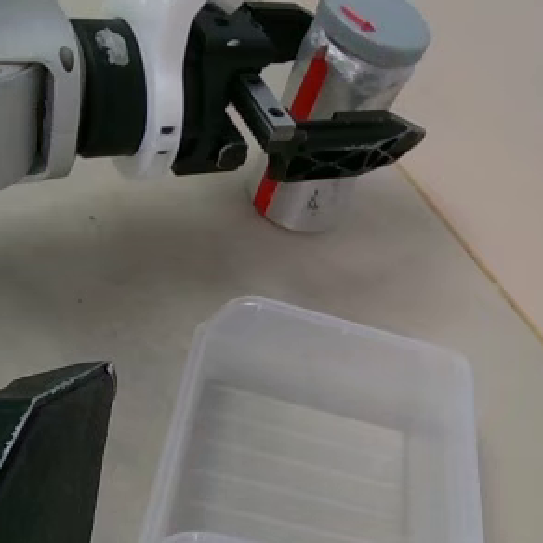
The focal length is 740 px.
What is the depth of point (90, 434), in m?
0.093
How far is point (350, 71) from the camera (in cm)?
30.5
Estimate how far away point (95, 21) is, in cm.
25.1
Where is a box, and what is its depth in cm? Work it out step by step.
Pixel: (317, 467)
Opposite edges: (169, 428), (480, 502)
Apparent size = sqrt((480 - 169)^2 + (502 - 428)^2) = 320 px
Real size ≈ 12.0 cm
Distance from the camera = focal length * real size / apparent size = 740 * 12.0 / 320 = 27.8 cm
